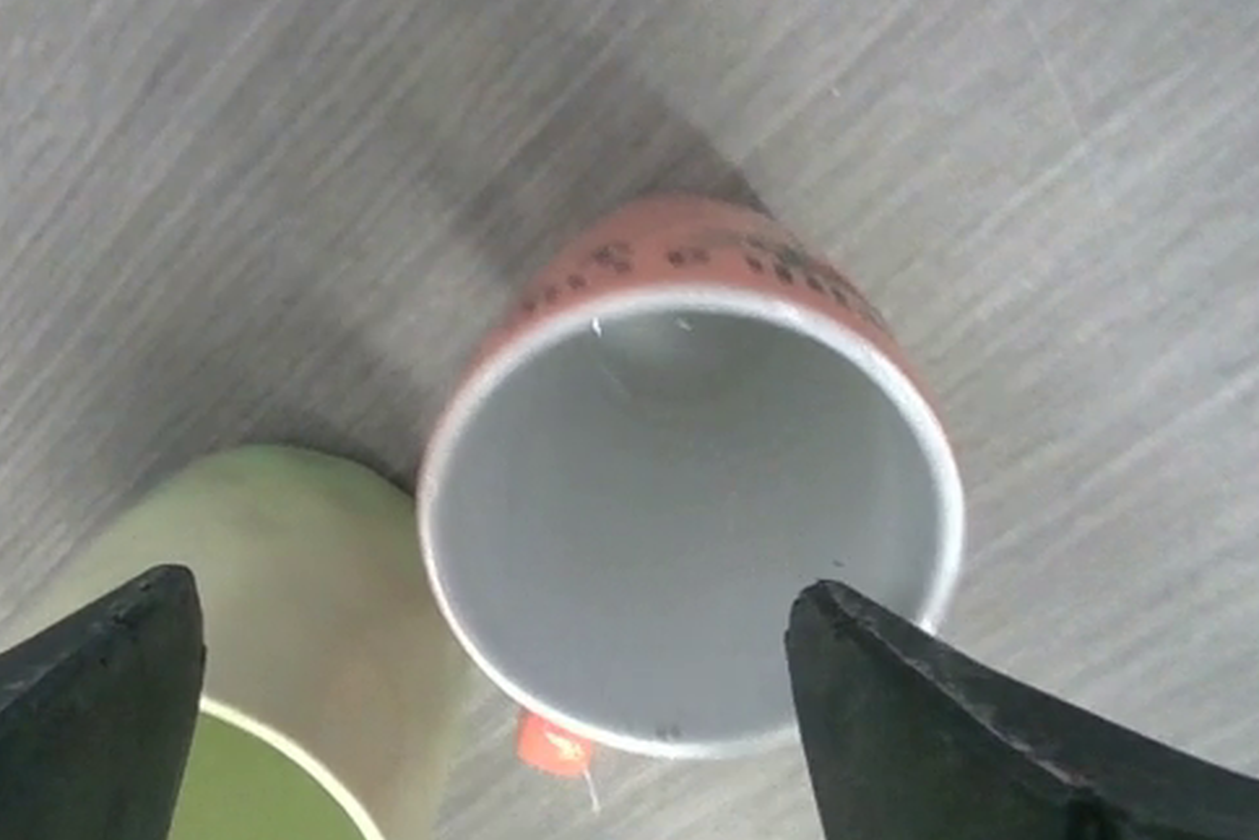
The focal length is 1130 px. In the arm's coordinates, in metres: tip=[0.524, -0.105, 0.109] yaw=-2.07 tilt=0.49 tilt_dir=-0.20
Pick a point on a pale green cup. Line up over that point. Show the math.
Pale green cup: at (331, 698)
Going straight down, the gripper lands at: (500, 576)
Error right in the image ≈ -0.028 m
Error up in the image ≈ -0.029 m
Image right, in the arm's axes = (cos(yaw), sin(yaw)) = (cos(-2.07), sin(-2.07)) = (-0.479, -0.878)
Image up, in the arm's axes = (-sin(yaw), cos(yaw)) = (0.878, -0.479)
Move = error right · image right + error up · image up = -0.028 · (-0.479, -0.878) + (-0.029) · (0.878, -0.479) = (-0.012, 0.038) m
Goal = tip + move = (0.524, -0.105) + (-0.012, 0.038) = (0.512, -0.067) m
Distance to move = √((-0.012)² + 0.038²) = 0.040 m
Lined up before the move (within 0.02 m)? 0.040 ≥ 0.02, so no
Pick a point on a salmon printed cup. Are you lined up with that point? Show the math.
Salmon printed cup: at (693, 459)
Going straight down, the gripper lands at: (500, 576)
Error right in the image ≈ 0.026 m
Error up in the image ≈ -0.010 m (as if seen from straight overhead; perspective puts the point's pixel above the landing spot)
Image right, in the arm's axes = (cos(yaw), sin(yaw)) = (cos(-2.07), sin(-2.07)) = (-0.479, -0.878)
Image up, in the arm's axes = (-sin(yaw), cos(yaw)) = (0.878, -0.479)
Move = error right · image right + error up · image up = 0.026 · (-0.479, -0.878) + (-0.010) · (0.878, -0.479) = (-0.021, -0.018) m
Goal = tip + move = (0.524, -0.105) + (-0.021, -0.018) = (0.503, -0.123) m
Distance to move = √((-0.021)² + (-0.018)²) = 0.028 m
Lined up (within 0.02 m)? 0.028 ≥ 0.02, so no
